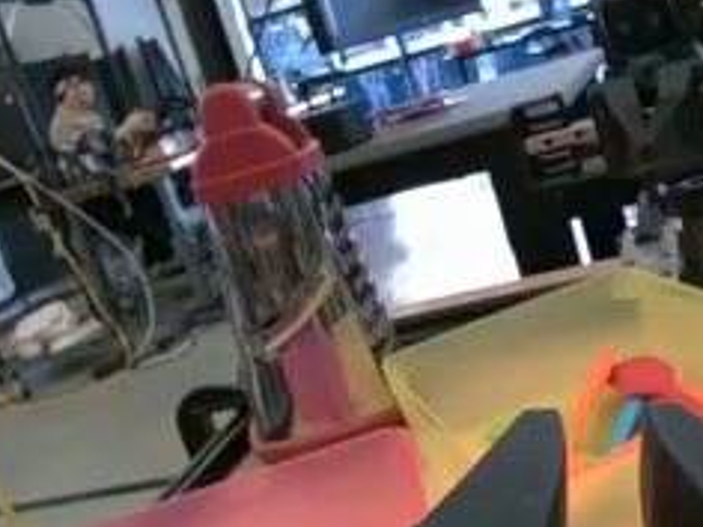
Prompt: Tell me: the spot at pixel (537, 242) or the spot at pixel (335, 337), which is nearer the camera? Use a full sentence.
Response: The spot at pixel (537, 242) and the spot at pixel (335, 337) differ in depth, and the closer of them is the spot at pixel (335, 337).

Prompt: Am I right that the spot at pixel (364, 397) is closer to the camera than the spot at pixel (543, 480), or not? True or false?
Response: false

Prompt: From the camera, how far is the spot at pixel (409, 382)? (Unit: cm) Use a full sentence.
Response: The estimated depth of the spot at pixel (409, 382) from the camera is 63.1 centimeters.

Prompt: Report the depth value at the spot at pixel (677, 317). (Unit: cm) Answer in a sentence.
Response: The camera's distance to the spot at pixel (677, 317) comes out to 59.1 centimeters.

